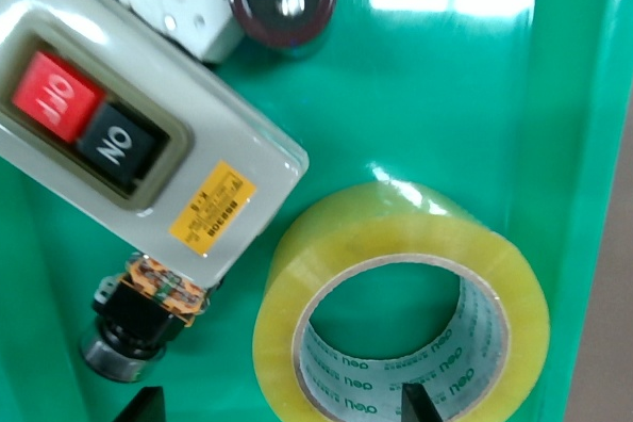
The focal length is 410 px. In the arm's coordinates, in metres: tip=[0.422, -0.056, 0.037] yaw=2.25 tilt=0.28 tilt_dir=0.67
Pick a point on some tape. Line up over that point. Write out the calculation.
Tape: at (336, 399)
Where the gripper would land: (284, 394)
Gap right in the picture ≈ 0.021 m
Gap up in the picture ≈ -0.011 m
Picture right, in the arm's axes = (cos(yaw), sin(yaw)) = (cos(2.25), sin(2.25)) = (-0.628, 0.778)
Picture up, in the arm's axes = (-sin(yaw), cos(yaw)) = (-0.778, -0.628)
Move = gap right × picture right + gap up × picture up = 0.021 × (-0.628, 0.778) + (-0.011) × (-0.778, -0.628) = (-0.005, 0.023) m
Goal = tip + move = (0.422, -0.056) + (-0.005, 0.023) = (0.417, -0.033) m
Length of the move = √((-0.005)² + 0.023²) = 0.024 m
Lined up before the move (within 0.02 m)? 0.024 ≥ 0.02, so no
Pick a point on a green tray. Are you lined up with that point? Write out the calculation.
Green tray: at (483, 95)
Where the gripper would land: (284, 394)
Gap right in the picture ≈ 0.082 m
Gap up in the picture ≈ 0.109 m
Picture right, in the arm's axes = (cos(yaw), sin(yaw)) = (cos(2.25), sin(2.25)) = (-0.628, 0.778)
Picture up, in the arm's axes = (-sin(yaw), cos(yaw)) = (-0.778, -0.628)
Move = gap right × picture right + gap up × picture up = 0.082 × (-0.628, 0.778) + 0.109 × (-0.778, -0.628) = (-0.136, -0.005) m
Goal = tip + move = (0.422, -0.056) + (-0.136, -0.005) = (0.286, -0.061) m
Length of the move = √((-0.136)² + (-0.005)²) = 0.136 m
Lined up (within 0.02 m)? 0.136 ≥ 0.02, so no
